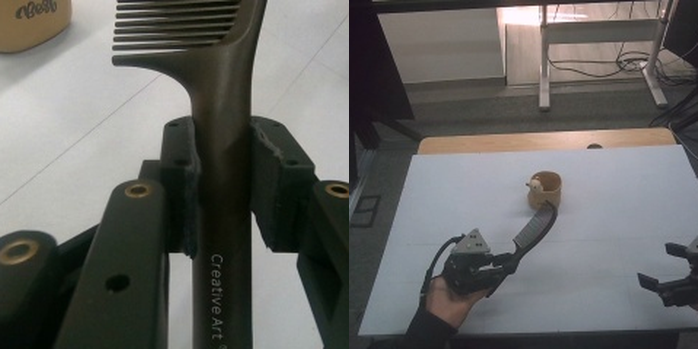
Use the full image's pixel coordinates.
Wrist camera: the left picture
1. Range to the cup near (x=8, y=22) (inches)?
9.1
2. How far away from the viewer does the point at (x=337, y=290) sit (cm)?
6.8
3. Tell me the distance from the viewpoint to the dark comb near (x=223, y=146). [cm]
9.6
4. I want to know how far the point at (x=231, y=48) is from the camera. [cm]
9.1
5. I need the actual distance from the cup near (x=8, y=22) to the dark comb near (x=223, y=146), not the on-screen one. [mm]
213
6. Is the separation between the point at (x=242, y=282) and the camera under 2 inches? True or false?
false
